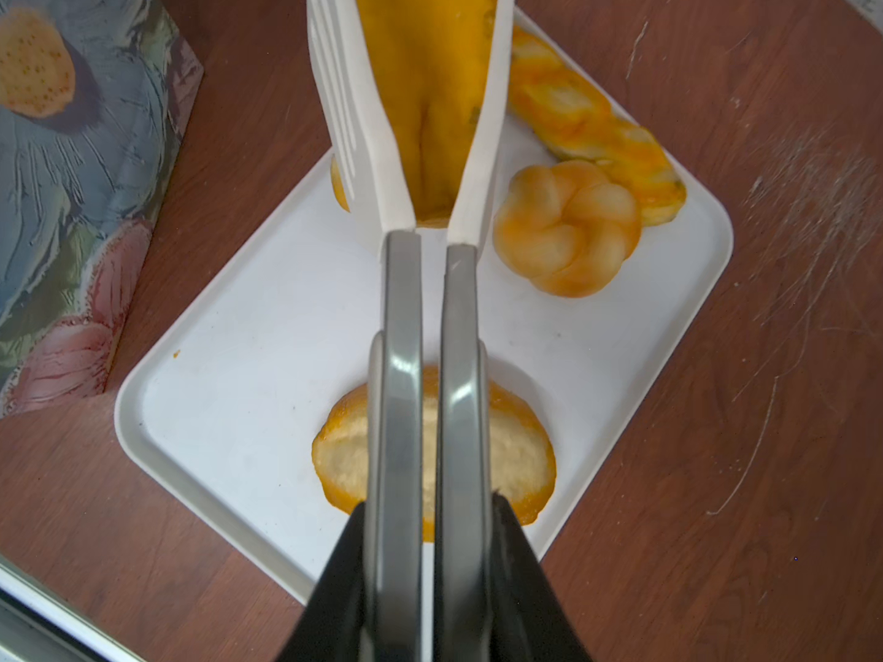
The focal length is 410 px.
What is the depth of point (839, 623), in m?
0.313
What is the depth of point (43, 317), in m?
0.182
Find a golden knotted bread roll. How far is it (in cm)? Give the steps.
Position in the image: (566, 220)
Endpoints: (510, 185), (620, 266)
Apparent size = sqrt((620 - 510)^2 + (266 - 185)^2) = 137 px
Physical size ≈ 8.7 cm
Distance = focal length * physical size / apparent size = 410 * 8.7 / 137 = 26.0 cm
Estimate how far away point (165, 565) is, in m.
0.246
